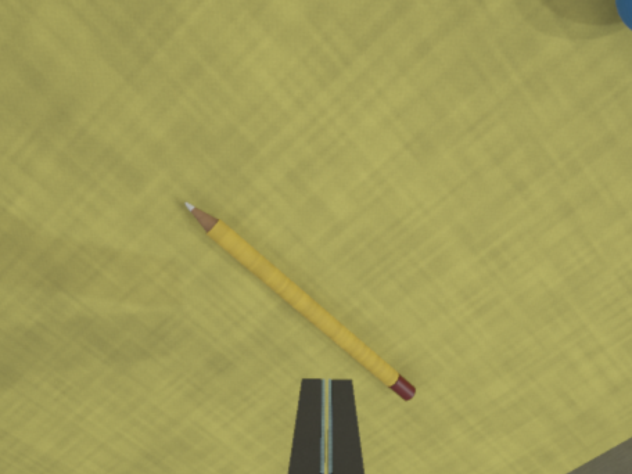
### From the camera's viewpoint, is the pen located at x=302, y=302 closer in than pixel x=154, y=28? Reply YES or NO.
NO.

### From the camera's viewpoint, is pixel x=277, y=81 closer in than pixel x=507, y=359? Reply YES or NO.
YES.

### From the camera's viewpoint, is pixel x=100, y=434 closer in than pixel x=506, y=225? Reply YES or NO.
NO.

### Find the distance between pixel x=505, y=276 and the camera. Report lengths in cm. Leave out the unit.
20.4

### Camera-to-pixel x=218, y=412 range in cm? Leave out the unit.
23.3

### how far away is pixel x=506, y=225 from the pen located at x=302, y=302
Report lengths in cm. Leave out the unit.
9.1

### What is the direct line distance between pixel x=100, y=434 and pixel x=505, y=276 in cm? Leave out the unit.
21.2

